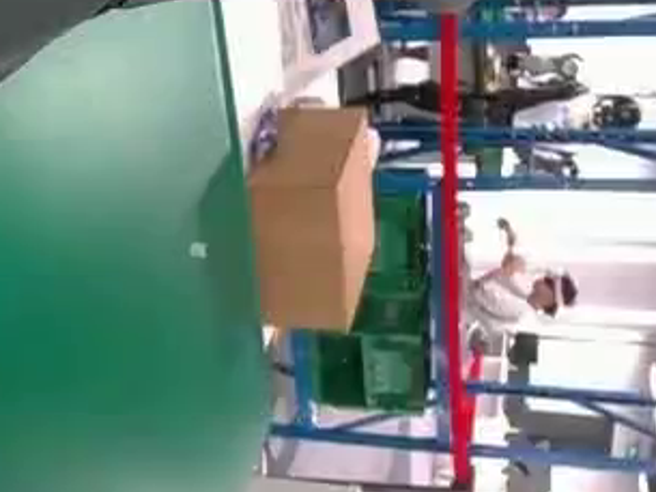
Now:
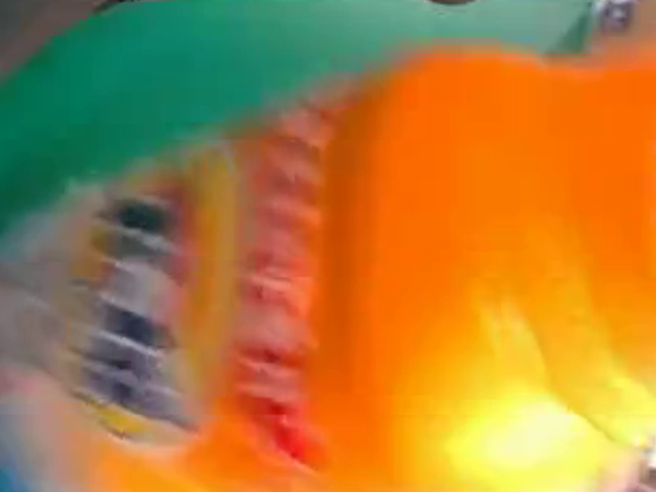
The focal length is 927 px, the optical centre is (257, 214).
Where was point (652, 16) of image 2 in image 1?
[300, 141]
